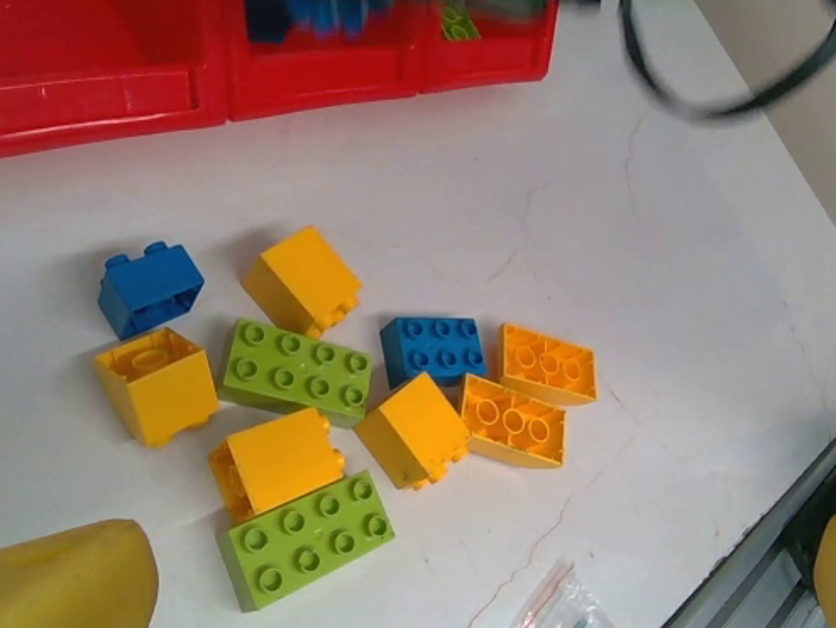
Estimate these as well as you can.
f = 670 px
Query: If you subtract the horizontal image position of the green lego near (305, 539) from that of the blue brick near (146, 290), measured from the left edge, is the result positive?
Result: no
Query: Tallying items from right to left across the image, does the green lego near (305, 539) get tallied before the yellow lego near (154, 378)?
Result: yes
